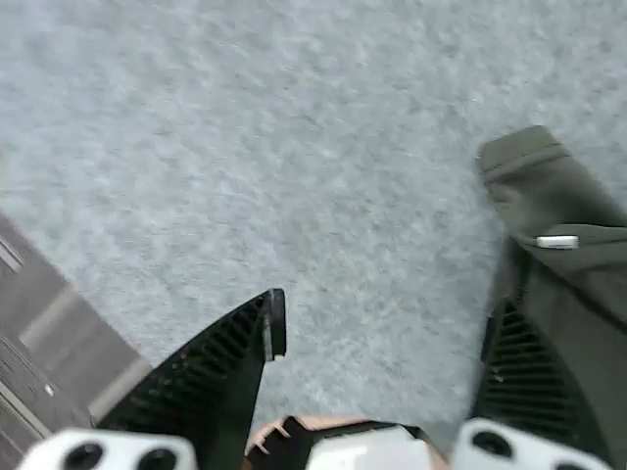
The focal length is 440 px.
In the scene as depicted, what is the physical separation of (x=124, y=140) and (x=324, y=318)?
6.18 inches

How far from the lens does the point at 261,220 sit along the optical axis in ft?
0.84

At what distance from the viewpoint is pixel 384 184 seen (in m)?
0.24

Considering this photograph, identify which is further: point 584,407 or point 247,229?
point 247,229

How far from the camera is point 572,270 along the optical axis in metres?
0.23

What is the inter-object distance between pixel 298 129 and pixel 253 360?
16.3cm

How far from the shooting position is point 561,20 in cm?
22.0

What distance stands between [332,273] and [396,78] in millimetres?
111

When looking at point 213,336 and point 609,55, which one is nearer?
point 213,336

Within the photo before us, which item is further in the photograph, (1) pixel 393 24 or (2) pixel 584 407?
(1) pixel 393 24

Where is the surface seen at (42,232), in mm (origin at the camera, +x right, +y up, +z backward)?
(-162, -1, -277)

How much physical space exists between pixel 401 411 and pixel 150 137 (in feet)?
0.70

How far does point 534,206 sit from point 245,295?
6.48 inches

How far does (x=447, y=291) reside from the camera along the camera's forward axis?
0.798 ft

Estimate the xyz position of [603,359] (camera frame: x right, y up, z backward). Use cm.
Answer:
(15.9, -6.8, -23.6)

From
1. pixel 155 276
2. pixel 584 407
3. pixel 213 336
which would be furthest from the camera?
pixel 155 276

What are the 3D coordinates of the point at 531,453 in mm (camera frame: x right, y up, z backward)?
(36, -35, -70)

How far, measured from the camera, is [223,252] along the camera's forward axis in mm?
261

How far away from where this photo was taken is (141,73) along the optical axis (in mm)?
258

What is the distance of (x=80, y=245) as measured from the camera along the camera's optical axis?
0.27 meters

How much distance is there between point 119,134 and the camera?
0.865 ft

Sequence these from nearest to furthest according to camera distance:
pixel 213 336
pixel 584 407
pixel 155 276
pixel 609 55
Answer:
pixel 584 407
pixel 213 336
pixel 609 55
pixel 155 276

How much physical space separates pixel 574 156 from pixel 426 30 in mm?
99
